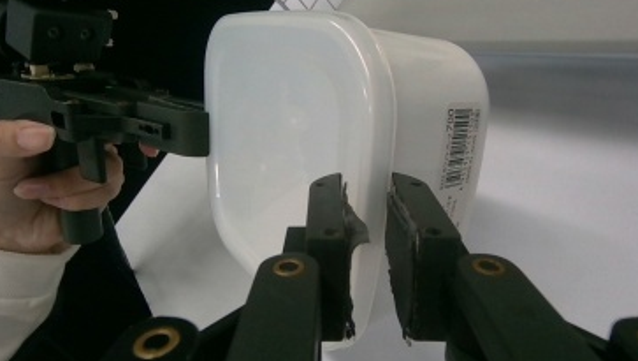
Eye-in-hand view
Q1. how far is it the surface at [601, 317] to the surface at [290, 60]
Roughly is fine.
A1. About 16 cm.

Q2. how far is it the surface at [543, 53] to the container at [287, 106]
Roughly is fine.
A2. About 17 cm.

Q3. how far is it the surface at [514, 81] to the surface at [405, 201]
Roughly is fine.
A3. About 18 cm.

